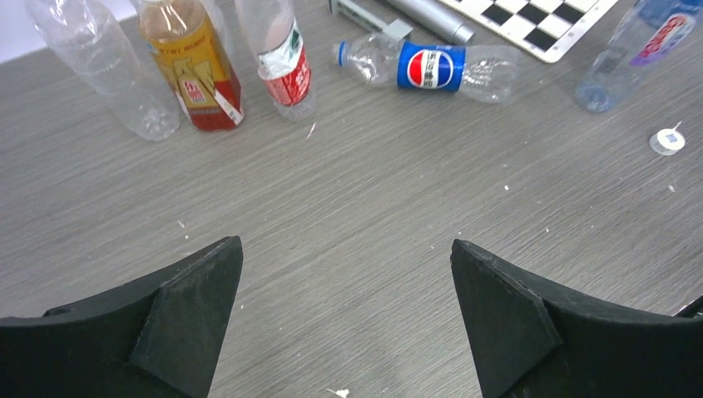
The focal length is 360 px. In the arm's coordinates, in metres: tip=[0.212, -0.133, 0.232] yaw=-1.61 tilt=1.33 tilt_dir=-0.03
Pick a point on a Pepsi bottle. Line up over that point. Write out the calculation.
Pepsi bottle: pixel (474, 70)
Spot straight below the gripper: (353, 319)
Offset right in the image: about 0.142 m
Offset up in the image: about 0.265 m
Image right, in the arm's axes = (cos(yaw), sin(yaw)) = (cos(-1.61), sin(-1.61)) = (-0.039, -0.999)
Image up, in the arm's axes = (-sin(yaw), cos(yaw)) = (0.999, -0.039)
Move = offset right * image right + offset up * image up = 0.142 * (-0.039, -0.999) + 0.265 * (0.999, -0.039) = (0.259, -0.152) m
Target = tip + move = (0.212, -0.133) + (0.259, -0.152) = (0.471, -0.285) m
Length of the move = sqrt(0.259^2 + (-0.152)^2) = 0.300 m
Lined up before the move (within 0.02 m)? 0.300 >= 0.02, so no
